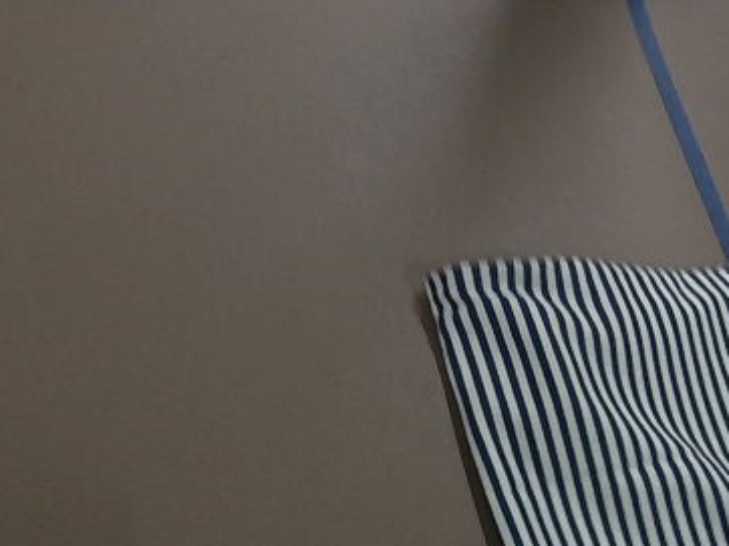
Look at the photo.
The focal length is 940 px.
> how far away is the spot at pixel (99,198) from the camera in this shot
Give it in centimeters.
34.7 cm.
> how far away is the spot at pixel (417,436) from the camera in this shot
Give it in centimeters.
32.6 cm.
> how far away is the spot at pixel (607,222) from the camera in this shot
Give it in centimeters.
38.9 cm.
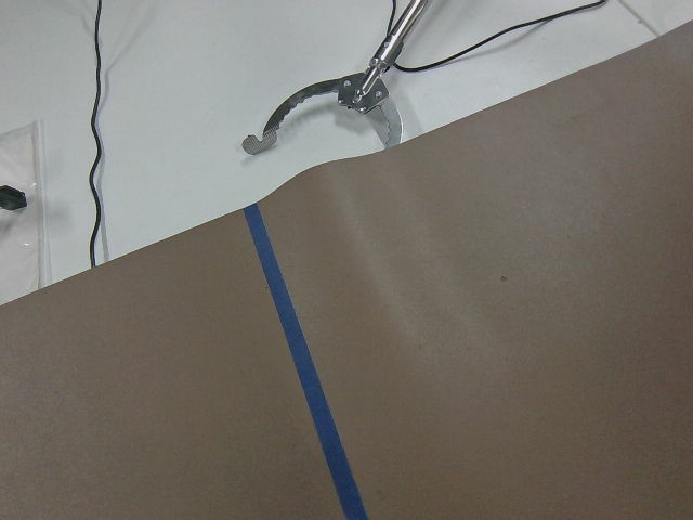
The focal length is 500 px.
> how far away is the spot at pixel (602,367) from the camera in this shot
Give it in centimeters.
25.3 cm.
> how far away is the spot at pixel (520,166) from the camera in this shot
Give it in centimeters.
31.5 cm.
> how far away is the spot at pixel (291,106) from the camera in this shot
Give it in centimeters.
49.1 cm.
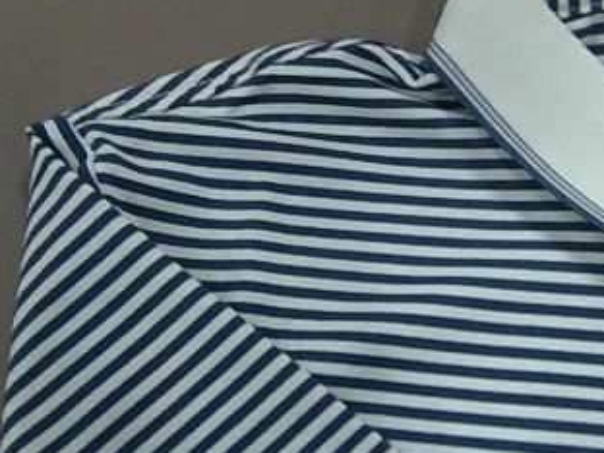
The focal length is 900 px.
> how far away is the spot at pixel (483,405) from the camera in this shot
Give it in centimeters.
23.3 cm.
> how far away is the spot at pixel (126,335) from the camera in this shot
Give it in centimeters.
24.9 cm.
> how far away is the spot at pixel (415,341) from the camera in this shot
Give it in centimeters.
24.1 cm.
